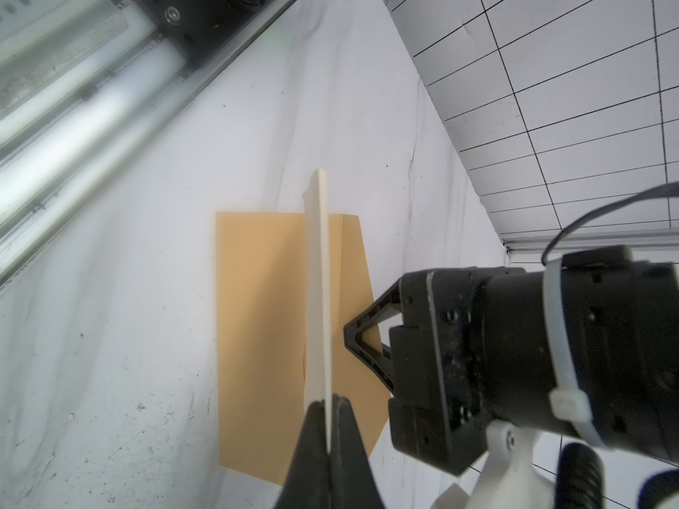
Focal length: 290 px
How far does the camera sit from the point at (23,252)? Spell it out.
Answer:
One hundred seventy-eight millimetres.
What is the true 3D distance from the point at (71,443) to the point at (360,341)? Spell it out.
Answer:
Two hundred twelve millimetres.
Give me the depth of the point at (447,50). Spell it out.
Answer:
Five hundred millimetres.
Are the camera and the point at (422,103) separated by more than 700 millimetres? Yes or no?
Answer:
No.
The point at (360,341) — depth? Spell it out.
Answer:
One hundred ninety-four millimetres.
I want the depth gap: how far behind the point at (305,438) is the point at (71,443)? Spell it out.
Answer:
One hundred seventeen millimetres.
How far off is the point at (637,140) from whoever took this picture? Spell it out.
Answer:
Five hundred four millimetres.
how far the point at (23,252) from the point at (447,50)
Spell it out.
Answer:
Six hundred three millimetres.
